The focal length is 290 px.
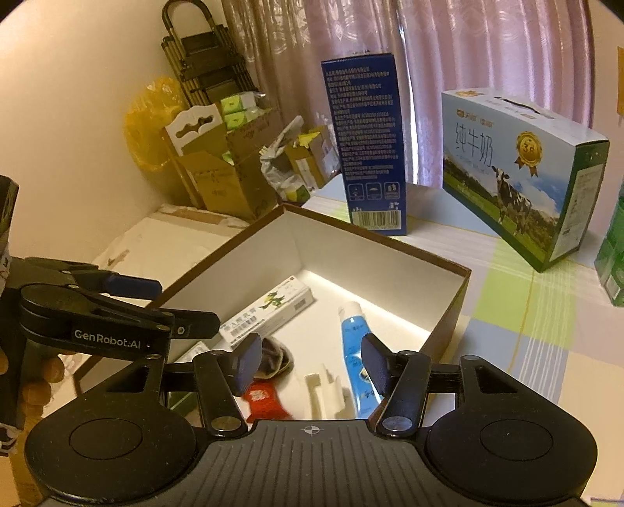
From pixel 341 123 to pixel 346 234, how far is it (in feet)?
0.500

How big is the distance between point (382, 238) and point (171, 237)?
115.5cm

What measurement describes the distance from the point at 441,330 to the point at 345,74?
0.302 metres

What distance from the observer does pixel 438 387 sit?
8.5 cm

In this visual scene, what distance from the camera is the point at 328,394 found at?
264mm

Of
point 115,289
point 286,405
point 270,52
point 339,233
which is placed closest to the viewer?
point 115,289

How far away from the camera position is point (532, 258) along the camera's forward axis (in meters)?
0.341

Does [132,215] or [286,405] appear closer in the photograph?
[286,405]

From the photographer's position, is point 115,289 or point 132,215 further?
point 132,215

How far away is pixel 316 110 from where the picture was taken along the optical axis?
4.772 ft

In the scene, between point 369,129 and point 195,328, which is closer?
point 195,328

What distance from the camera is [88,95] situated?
924mm

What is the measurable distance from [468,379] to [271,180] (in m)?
1.072

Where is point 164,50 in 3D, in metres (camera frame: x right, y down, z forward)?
(-0.807, -1.203, 1.116)

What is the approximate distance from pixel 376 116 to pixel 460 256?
0.233m

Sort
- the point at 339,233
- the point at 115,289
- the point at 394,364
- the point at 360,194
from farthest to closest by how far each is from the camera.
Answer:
the point at 360,194 → the point at 339,233 → the point at 115,289 → the point at 394,364

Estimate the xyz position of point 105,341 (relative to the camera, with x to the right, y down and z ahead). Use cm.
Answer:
(-9.6, 3.3, 10.9)

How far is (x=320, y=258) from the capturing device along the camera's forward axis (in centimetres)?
39.2

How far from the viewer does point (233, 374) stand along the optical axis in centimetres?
9.4

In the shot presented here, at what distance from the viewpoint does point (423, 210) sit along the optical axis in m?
0.494

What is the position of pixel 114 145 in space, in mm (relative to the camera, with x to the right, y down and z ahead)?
(-1014, -639, 1157)

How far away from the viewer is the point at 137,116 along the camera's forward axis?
107.4 centimetres

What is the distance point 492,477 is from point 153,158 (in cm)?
155.3
